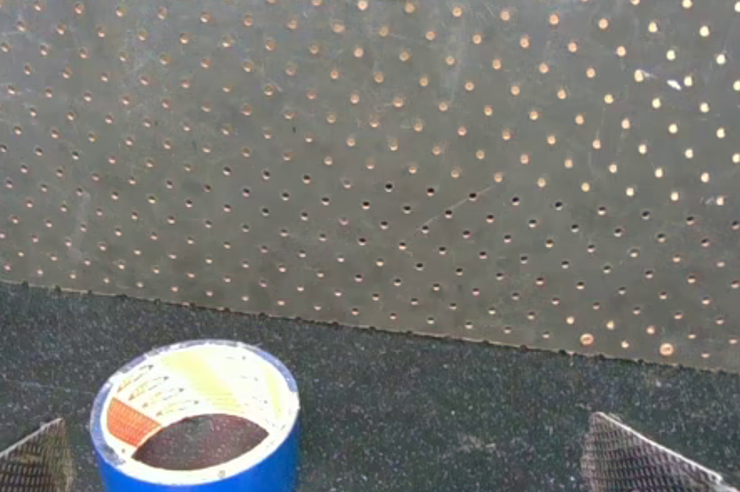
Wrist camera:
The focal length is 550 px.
**How far are the gripper fingertips from the tape roll at (196, 442)? Measure in m.**
Approx. 0.213 m.

